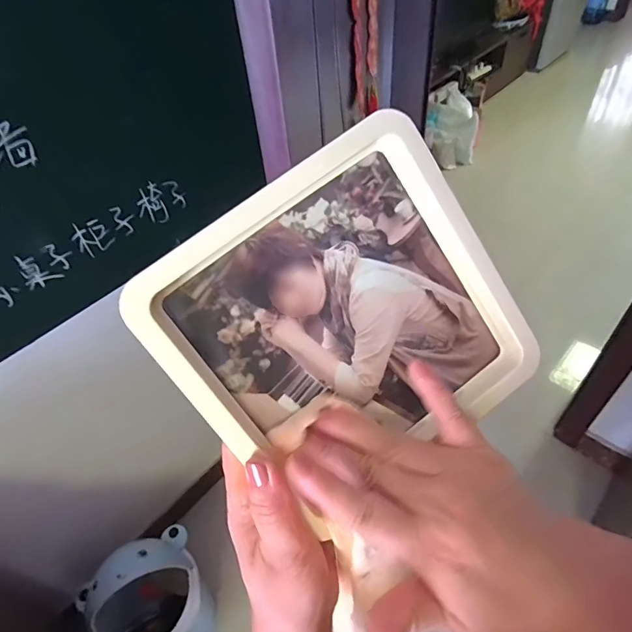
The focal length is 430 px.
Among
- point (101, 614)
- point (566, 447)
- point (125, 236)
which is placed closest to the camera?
point (125, 236)

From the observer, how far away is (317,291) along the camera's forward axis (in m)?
0.240

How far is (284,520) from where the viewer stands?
21.5 centimetres

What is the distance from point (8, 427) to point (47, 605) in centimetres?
41.4

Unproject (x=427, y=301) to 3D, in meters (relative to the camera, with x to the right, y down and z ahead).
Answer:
(0.067, -0.009, 0.257)

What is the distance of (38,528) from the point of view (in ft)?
3.369

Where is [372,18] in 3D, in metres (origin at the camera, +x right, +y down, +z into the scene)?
(0.104, -0.551, 0.794)

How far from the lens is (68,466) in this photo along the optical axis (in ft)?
3.664

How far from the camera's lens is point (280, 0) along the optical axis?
43.0 cm

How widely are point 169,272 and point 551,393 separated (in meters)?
1.680

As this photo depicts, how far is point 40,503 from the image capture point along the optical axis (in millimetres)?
1038

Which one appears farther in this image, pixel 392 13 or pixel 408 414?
pixel 392 13

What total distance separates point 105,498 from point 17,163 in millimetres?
925

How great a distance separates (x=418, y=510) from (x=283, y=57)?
45.0 centimetres

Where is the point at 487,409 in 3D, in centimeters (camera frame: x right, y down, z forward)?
(10.3, 5.6, 25.7)

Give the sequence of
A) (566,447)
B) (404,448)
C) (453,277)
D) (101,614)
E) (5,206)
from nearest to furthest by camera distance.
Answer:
(404,448) < (453,277) < (5,206) < (101,614) < (566,447)

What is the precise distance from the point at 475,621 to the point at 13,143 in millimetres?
796

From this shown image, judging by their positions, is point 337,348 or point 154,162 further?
point 154,162

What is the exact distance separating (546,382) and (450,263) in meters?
1.560

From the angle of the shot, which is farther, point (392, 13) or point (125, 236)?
point (392, 13)

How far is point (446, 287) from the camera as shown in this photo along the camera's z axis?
0.851ft

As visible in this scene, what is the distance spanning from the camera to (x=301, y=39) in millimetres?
501

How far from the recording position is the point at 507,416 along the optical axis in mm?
1595
